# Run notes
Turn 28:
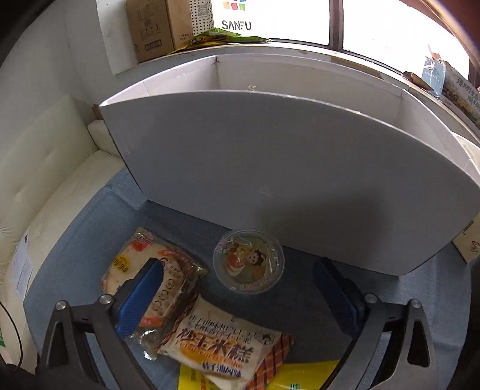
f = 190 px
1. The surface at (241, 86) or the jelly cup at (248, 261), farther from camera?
the surface at (241, 86)
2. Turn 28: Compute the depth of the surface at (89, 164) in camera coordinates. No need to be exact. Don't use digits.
eighty centimetres
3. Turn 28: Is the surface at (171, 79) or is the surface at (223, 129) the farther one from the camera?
the surface at (171, 79)
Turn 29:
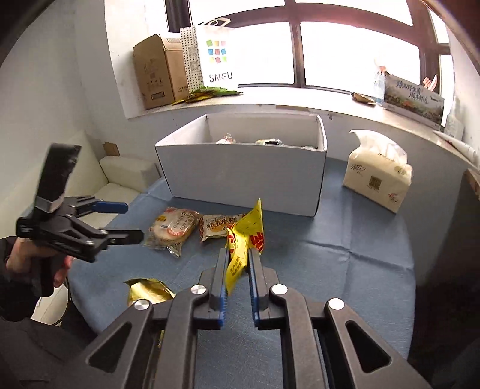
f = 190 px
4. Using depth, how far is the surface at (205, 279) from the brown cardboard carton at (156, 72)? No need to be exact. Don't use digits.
ninety-five centimetres
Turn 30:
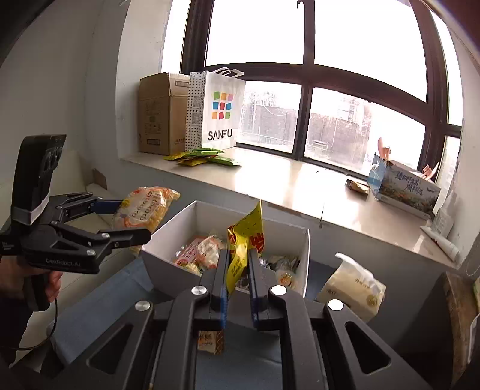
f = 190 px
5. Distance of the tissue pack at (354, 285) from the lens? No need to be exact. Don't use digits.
twenty-nine centimetres
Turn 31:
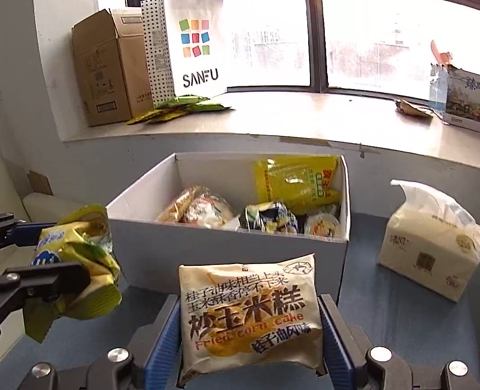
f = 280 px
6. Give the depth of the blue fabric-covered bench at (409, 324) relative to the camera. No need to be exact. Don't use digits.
twenty-five centimetres
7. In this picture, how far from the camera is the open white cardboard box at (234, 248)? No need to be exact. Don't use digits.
twenty-seven centimetres
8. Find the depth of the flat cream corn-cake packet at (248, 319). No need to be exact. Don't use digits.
ten centimetres
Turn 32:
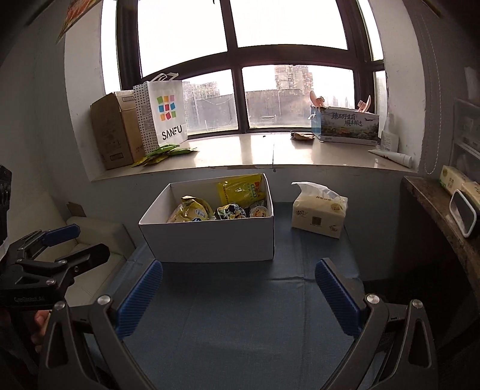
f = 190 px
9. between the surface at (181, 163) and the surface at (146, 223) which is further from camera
the surface at (181, 163)
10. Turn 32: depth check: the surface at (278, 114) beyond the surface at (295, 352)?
yes
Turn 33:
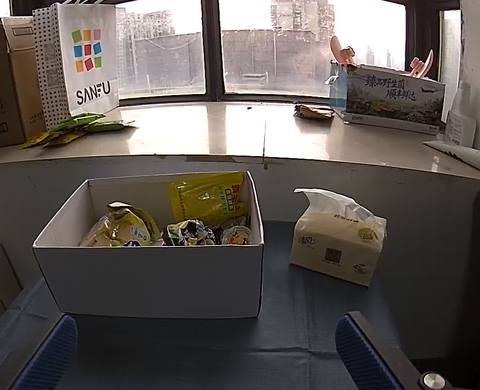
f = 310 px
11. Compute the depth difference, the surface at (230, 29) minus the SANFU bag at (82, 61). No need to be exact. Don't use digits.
fourteen centimetres
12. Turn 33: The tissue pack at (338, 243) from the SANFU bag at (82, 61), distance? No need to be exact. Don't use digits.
eighty-nine centimetres
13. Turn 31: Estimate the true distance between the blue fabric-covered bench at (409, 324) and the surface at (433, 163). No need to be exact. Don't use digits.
twenty-six centimetres
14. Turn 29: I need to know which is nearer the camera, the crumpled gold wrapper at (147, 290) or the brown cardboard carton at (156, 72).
the crumpled gold wrapper
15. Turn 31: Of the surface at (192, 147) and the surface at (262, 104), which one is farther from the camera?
the surface at (262, 104)
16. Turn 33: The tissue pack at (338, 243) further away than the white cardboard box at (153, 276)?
yes
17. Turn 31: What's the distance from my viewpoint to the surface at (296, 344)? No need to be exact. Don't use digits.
nine centimetres
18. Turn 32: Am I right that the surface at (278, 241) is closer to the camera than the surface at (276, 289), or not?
no
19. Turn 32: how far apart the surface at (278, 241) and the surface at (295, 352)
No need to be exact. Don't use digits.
twenty-seven centimetres
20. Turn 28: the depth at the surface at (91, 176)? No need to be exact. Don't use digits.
seventy-one centimetres
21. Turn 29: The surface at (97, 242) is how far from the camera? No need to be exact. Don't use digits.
fourteen centimetres
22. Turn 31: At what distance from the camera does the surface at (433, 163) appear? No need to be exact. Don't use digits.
thirty-seven centimetres
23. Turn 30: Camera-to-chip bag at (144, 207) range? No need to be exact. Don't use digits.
nineteen centimetres
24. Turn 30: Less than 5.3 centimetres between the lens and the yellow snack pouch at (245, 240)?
no
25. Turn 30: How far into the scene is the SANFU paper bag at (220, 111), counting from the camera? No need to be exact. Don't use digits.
eighty-two centimetres
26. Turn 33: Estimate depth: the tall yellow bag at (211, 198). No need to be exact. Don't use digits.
fifty centimetres
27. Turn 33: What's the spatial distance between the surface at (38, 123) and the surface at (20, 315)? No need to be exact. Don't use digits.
sixty-five centimetres
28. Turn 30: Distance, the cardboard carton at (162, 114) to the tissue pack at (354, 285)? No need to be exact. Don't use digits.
ninety centimetres
